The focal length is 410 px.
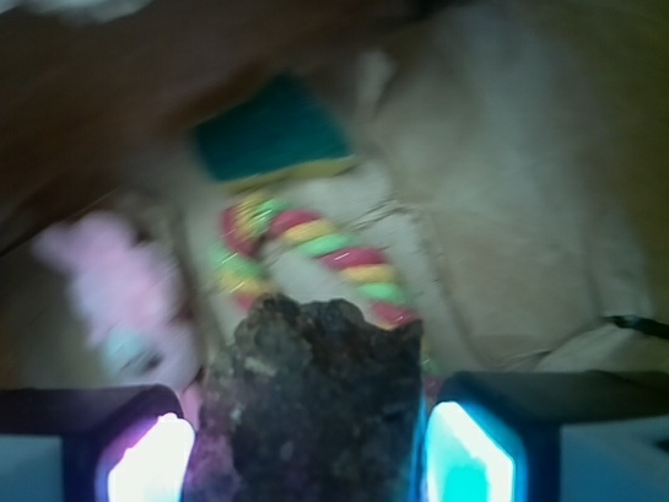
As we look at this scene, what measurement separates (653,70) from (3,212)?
9.89 inches

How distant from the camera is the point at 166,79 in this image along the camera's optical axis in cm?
16.1

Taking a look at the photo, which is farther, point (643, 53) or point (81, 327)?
point (81, 327)

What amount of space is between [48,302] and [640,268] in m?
0.256

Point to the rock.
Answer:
[311, 430]

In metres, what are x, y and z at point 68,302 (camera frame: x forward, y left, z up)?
(0.179, 0.127, -0.024)

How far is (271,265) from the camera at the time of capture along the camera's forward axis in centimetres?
18.4

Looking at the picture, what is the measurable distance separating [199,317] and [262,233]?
48mm

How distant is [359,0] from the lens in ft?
0.569

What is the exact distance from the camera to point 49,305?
0.178m

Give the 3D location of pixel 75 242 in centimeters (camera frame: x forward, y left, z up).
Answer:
(14.5, 9.9, 0.4)

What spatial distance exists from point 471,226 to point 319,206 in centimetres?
6.7

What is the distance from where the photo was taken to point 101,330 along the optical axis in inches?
6.08

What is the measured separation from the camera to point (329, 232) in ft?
0.570

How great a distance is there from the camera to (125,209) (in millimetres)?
167

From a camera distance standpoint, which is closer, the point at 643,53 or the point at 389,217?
the point at 643,53

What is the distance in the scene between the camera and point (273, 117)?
0.161m
